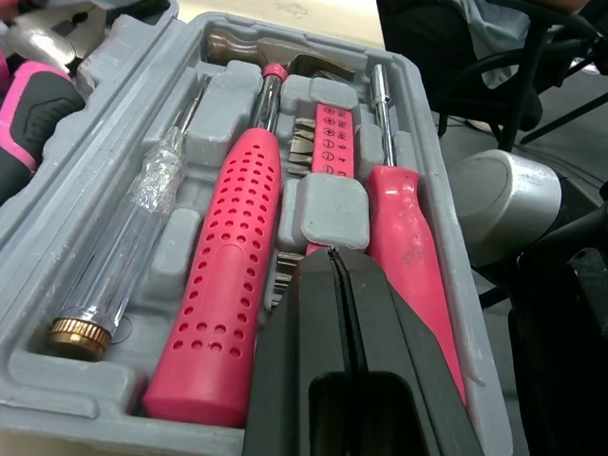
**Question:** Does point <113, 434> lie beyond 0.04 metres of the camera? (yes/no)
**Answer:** Yes

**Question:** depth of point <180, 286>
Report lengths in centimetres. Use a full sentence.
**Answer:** Seen from the camera, point <180, 286> lies at a depth of 10.4 centimetres.

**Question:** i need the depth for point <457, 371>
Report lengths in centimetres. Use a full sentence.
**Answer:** The z-distance from the camera to point <457, 371> is 8.8 centimetres.

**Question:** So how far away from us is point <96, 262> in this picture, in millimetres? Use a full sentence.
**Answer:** In camera coordinates, point <96, 262> has a depth of 96 millimetres.

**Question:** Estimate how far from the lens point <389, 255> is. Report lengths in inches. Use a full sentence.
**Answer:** The camera sees point <389, 255> at a depth of 4.3 inches.

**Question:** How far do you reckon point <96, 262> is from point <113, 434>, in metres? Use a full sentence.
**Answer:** Taking depth into account, point <96, 262> and point <113, 434> are 0.043 metres apart.

